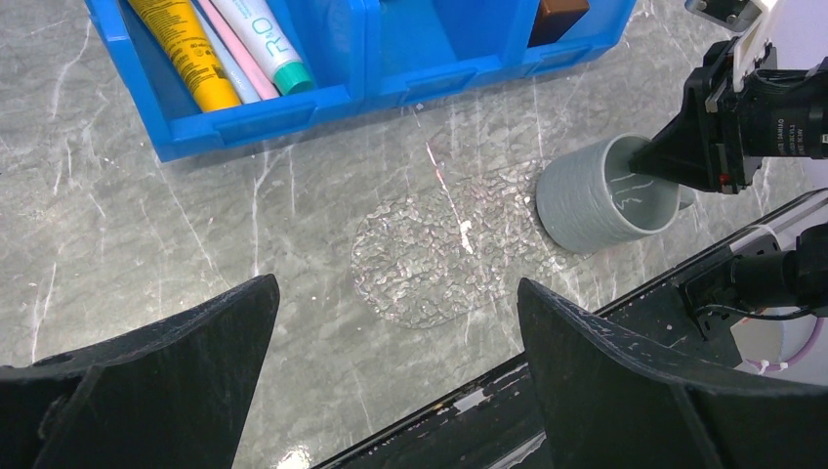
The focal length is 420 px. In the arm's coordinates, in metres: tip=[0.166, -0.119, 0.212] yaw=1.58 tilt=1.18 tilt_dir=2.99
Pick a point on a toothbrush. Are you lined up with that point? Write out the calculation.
Toothbrush: at (239, 50)
Going straight down, the gripper lands at: (309, 321)
Error right in the image ≈ -0.076 m
Error up in the image ≈ 0.216 m
Image right, in the arm's axes = (cos(yaw), sin(yaw)) = (cos(1.58), sin(1.58)) = (-0.009, 1.000)
Image up, in the arm's axes = (-sin(yaw), cos(yaw)) = (-1.000, -0.009)
Move = error right × image right + error up × image up = -0.076 × (-0.009, 1.000) + 0.216 × (-1.000, -0.009) = (-0.215, -0.078) m
Goal = tip + move = (0.166, -0.119) + (-0.215, -0.078) = (-0.049, -0.197) m
Length of the move = √((-0.215)² + (-0.078)²) = 0.229 m
Lined up (within 0.02 m)? 0.229 ≥ 0.02, so no
